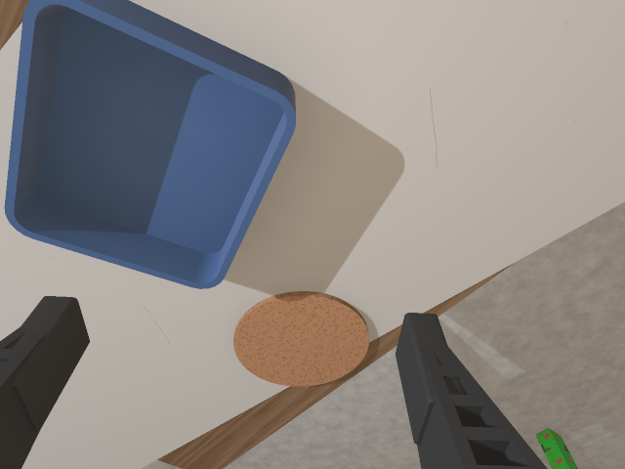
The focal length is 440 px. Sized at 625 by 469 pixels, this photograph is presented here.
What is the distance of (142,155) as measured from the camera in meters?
0.221

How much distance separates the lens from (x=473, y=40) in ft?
0.652

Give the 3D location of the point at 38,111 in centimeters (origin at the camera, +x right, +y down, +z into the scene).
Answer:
(-12.1, -5.4, 19.3)

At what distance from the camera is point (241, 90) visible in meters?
0.204

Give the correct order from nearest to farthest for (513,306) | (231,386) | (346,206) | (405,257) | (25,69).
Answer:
(25,69) → (346,206) → (405,257) → (231,386) → (513,306)

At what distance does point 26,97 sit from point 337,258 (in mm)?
175

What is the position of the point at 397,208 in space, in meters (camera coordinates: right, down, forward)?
(0.049, -0.015, 0.250)

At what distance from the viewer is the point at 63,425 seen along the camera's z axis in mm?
359

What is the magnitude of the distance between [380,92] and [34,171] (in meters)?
0.173

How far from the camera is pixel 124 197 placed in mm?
235

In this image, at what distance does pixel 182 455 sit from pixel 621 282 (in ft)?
5.512

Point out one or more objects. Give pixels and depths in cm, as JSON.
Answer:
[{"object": "tray", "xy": [141, 139], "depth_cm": 21.6}, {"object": "coaster", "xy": [301, 338], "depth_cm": 30.4}]

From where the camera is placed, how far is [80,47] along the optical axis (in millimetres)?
191

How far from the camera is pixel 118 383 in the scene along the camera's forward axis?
13.02 inches

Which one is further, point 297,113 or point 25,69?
point 297,113

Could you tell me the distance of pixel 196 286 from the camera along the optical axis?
0.239m

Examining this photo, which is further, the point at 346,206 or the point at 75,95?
the point at 346,206

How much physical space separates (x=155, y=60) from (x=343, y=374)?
245 millimetres
